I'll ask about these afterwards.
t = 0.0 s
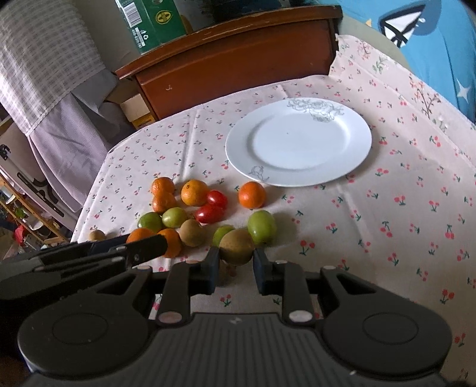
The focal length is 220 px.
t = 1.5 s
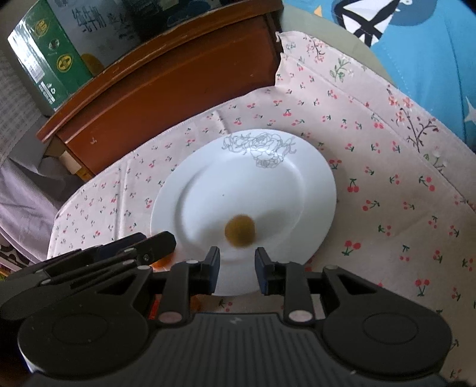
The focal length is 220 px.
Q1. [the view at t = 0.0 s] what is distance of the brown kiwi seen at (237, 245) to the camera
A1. Approx. 135mm

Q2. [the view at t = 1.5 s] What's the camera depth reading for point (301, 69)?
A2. Approx. 268mm

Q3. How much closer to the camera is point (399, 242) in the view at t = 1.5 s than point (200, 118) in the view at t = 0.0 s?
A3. 271mm

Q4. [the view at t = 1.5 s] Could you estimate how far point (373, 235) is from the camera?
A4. Approx. 161mm

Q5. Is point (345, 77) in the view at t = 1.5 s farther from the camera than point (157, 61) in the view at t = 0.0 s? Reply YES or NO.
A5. NO

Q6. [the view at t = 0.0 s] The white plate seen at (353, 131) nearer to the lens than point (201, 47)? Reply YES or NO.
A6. YES

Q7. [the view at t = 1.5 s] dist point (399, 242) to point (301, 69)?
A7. Approx. 257mm

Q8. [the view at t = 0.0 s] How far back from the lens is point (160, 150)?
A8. Approx. 393mm

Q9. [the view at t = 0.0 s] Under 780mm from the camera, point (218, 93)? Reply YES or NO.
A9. YES

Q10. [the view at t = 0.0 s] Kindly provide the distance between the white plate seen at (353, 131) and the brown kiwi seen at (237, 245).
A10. Approx. 234mm

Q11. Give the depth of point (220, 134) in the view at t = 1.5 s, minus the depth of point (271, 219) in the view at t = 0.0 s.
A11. 119mm

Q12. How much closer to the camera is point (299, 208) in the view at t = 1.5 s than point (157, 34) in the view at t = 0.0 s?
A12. 122mm

